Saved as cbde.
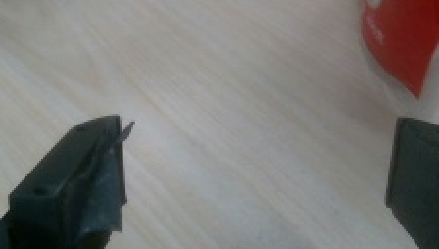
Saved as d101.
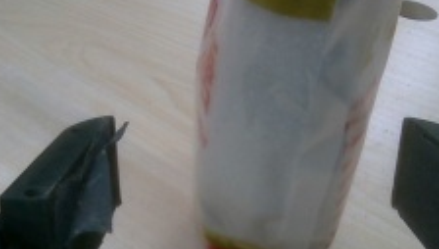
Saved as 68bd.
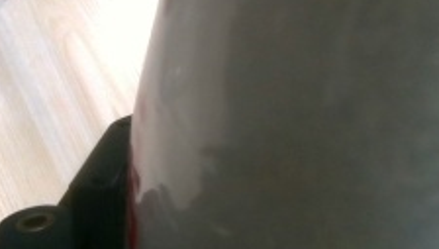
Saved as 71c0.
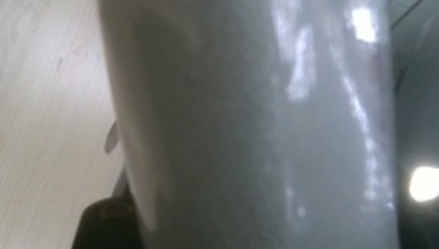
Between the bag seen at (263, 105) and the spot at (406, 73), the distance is 3.02 metres.
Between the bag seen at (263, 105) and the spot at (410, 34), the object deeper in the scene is the spot at (410, 34).
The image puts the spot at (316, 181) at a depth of 0.06 metres.
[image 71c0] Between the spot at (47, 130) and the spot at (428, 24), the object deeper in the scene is the spot at (428, 24).
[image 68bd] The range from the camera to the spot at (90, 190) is 0.08 metres.
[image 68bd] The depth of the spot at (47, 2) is 0.30 metres.
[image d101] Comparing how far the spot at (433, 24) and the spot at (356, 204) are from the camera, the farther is the spot at (433, 24).
